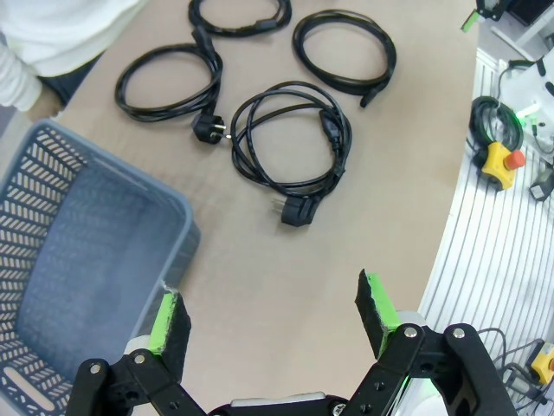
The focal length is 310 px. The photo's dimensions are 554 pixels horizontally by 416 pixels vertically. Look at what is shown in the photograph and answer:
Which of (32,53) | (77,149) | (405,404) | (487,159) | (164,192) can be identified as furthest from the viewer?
(487,159)

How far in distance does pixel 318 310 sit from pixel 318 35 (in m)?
0.415

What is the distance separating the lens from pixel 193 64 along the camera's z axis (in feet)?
1.387

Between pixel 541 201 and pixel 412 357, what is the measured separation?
0.791 m

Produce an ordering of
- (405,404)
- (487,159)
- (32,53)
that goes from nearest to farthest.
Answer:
(32,53)
(405,404)
(487,159)

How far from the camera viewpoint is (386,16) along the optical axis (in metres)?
0.477

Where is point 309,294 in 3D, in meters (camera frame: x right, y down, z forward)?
(0.039, 0.101, 0.380)

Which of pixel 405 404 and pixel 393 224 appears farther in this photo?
pixel 405 404

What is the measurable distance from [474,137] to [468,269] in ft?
0.990

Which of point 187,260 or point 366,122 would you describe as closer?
point 187,260

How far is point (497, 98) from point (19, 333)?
43.55 inches

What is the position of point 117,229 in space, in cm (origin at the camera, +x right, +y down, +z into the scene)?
(-20.8, 2.2, 36.9)

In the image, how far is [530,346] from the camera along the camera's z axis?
1.747 feet

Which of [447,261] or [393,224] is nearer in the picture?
[393,224]

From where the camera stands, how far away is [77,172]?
14.66 inches

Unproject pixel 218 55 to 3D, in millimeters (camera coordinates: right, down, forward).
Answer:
(-88, -231, 417)

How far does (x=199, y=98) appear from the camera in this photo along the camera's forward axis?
0.397 m

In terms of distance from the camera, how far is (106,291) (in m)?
0.354

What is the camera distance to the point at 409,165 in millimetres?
424

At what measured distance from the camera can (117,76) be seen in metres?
0.410

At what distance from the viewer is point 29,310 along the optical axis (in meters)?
0.334

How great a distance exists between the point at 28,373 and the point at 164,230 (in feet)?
0.907

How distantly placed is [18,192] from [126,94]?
216mm
